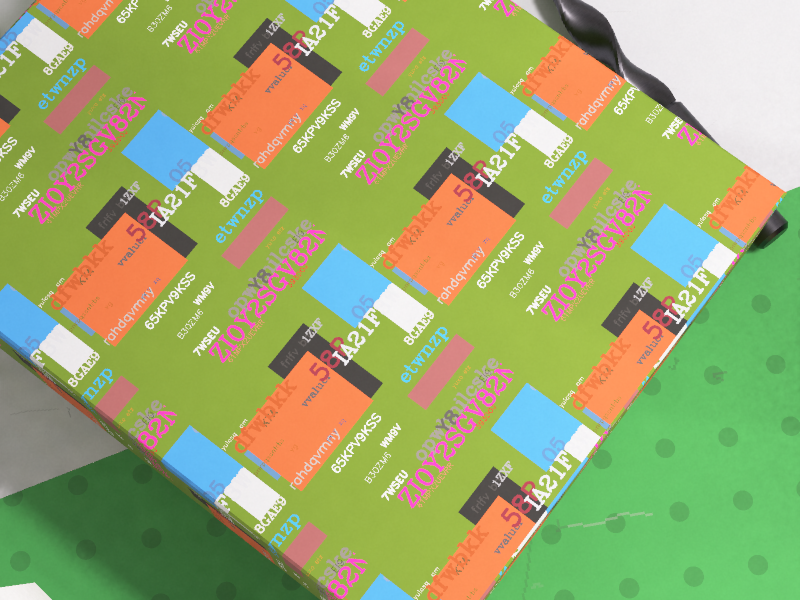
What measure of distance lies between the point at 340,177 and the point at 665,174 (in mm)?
93

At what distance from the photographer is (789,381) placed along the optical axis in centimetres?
52.6

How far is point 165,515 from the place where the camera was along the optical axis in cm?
51.3

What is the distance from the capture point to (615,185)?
0.484 metres

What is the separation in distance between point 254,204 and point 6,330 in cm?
7.8

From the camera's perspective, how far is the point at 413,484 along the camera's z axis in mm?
460

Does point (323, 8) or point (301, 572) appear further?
point (323, 8)

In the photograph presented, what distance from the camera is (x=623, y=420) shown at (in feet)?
1.712

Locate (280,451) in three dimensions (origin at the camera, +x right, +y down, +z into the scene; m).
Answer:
(-0.033, 0.042, 0.462)

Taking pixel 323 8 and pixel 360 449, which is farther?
pixel 323 8

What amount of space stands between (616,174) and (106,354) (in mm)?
154

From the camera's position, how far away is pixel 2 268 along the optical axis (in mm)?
475

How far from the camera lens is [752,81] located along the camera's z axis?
553mm

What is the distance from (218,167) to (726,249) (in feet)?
0.482

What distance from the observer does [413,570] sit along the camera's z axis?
45.3 centimetres

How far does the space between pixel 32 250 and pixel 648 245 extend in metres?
0.175

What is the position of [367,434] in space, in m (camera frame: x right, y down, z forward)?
(-0.009, 0.037, 0.463)

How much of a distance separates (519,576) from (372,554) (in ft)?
0.233

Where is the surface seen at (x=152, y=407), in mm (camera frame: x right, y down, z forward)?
(-68, 30, 465)

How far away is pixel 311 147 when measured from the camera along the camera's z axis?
0.486 meters
